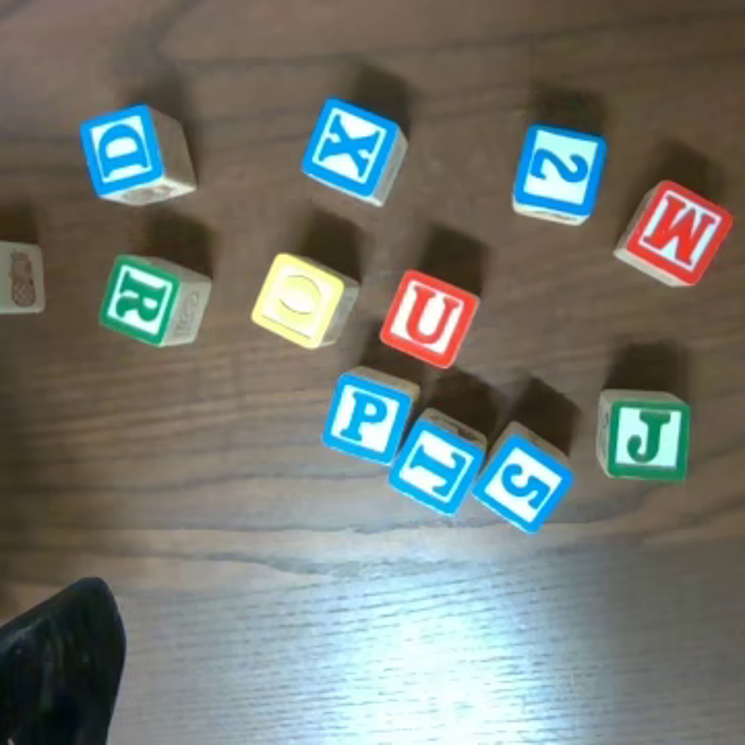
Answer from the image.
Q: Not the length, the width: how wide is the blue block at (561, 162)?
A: 1.2 inches
